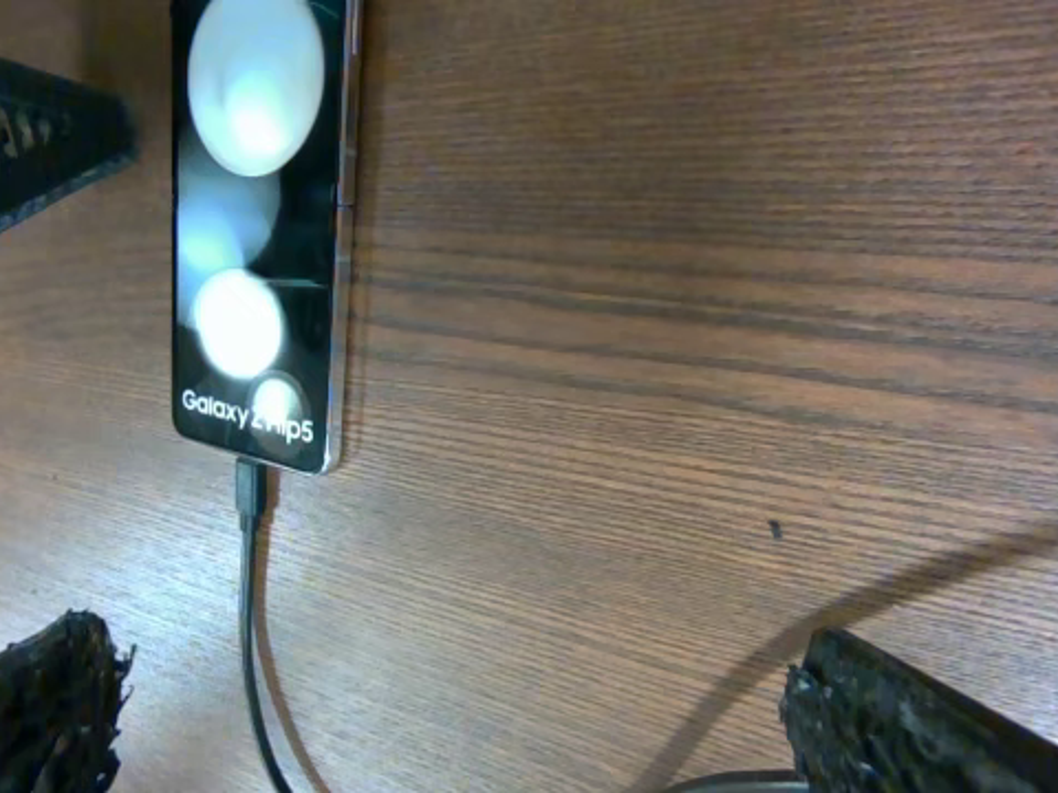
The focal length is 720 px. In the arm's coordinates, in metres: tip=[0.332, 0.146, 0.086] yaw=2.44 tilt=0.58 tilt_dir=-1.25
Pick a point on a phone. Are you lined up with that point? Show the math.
Phone: pixel (265, 53)
Going straight down, the gripper lands at: (655, 486)
Error right in the image ~ -0.118 m
Error up in the image ~ 0.119 m
Image right, in the arm's axes = (cos(yaw), sin(yaw)) = (cos(2.44), sin(2.44)) = (-0.764, 0.645)
Image up, in the arm's axes = (-sin(yaw), cos(yaw)) = (-0.645, -0.764)
Move = error right * image right + error up * image up = -0.118 * (-0.764, 0.645) + 0.119 * (-0.645, -0.764) = (0.013, -0.167) m
Goal = tip + move = (0.332, 0.146) + (0.013, -0.167) = (0.345, -0.021) m
Distance to move = sqrt(0.013**2 + (-0.167)**2) = 0.168 m
Lined up (within 0.02 m)? 0.168 >= 0.02, so no
